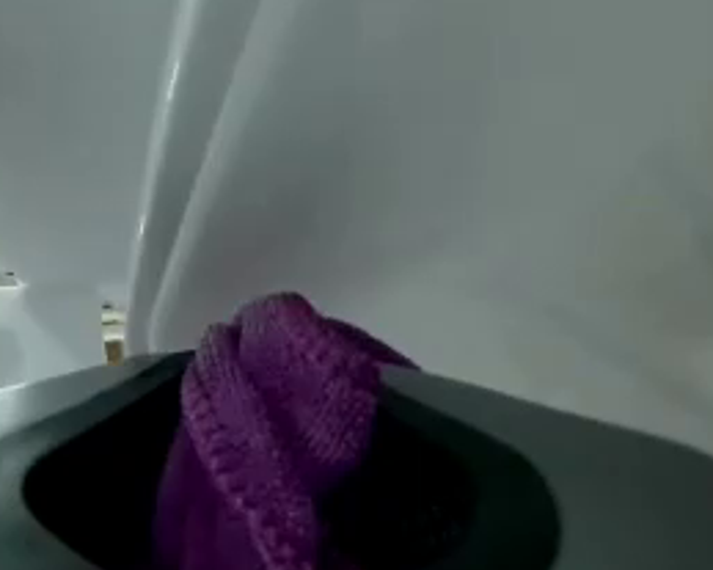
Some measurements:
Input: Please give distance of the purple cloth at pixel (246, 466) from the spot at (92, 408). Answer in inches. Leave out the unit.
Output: 1.2
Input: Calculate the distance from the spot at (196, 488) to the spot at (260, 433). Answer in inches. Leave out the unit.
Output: 0.7
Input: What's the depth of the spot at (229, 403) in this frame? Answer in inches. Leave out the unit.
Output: 3.4
